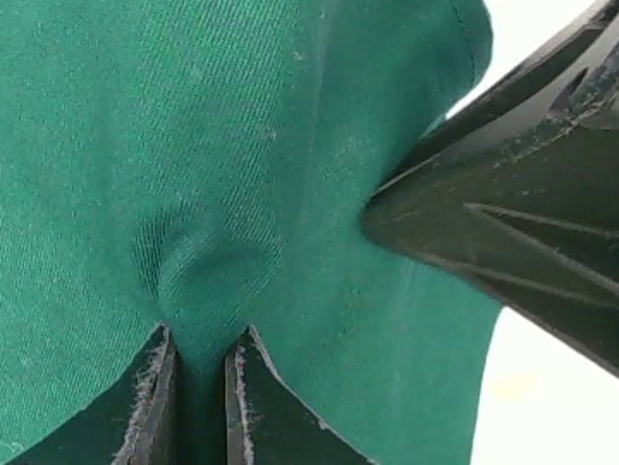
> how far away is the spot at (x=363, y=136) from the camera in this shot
Approximately 14.9 centimetres.
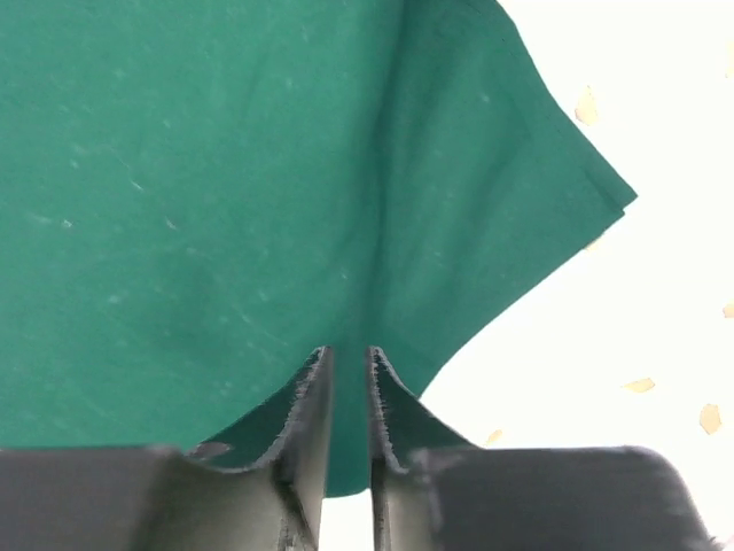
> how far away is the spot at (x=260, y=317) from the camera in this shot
Approximately 16.6 centimetres.
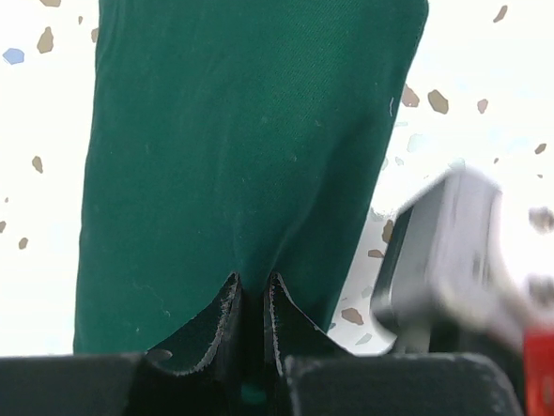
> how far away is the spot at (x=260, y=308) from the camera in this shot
Approximately 10.0 centimetres.
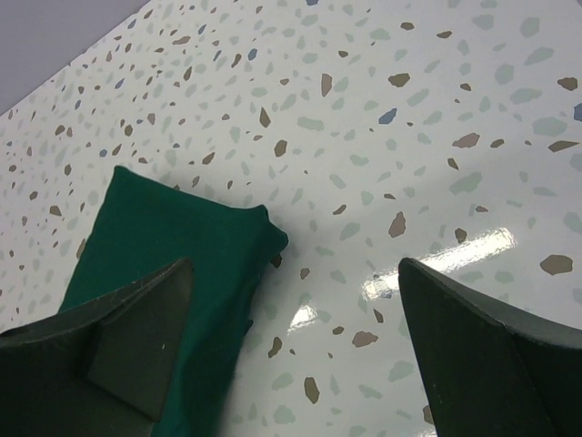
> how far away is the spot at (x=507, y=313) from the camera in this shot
Approximately 8.8 centimetres.
